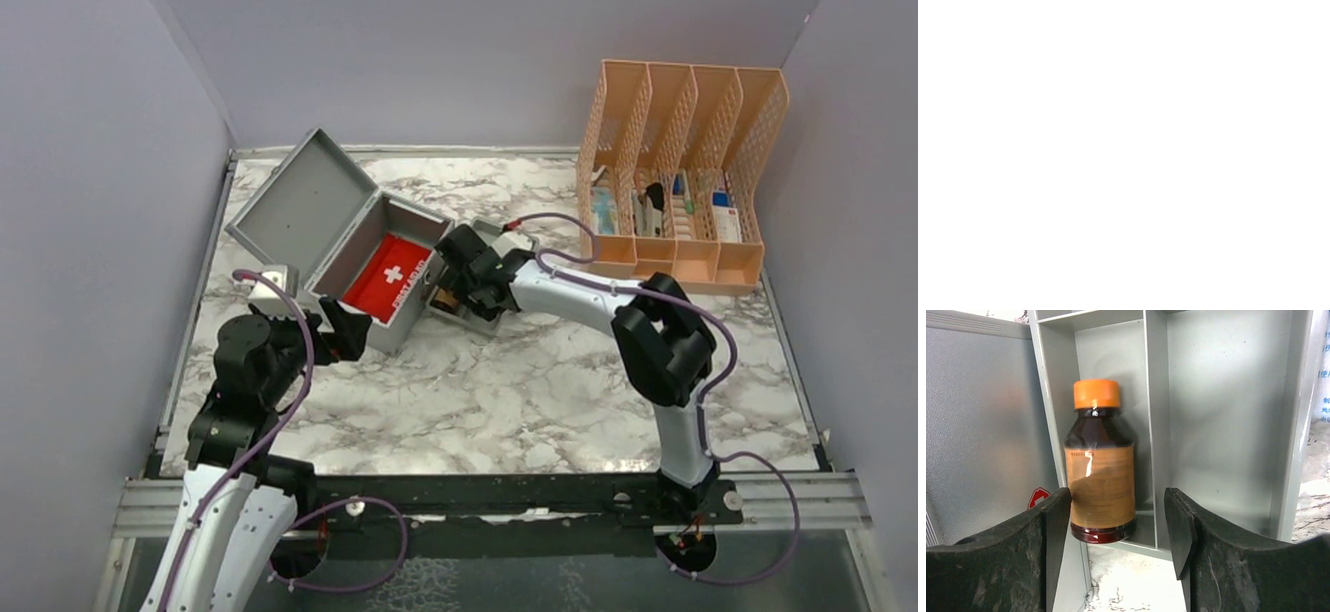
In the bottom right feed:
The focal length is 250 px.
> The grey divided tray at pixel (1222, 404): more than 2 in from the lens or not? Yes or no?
yes
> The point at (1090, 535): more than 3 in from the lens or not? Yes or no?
yes
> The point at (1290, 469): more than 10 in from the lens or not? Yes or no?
no
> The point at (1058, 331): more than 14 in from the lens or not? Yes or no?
no
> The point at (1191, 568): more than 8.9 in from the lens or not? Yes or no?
no
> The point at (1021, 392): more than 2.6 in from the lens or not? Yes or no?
yes
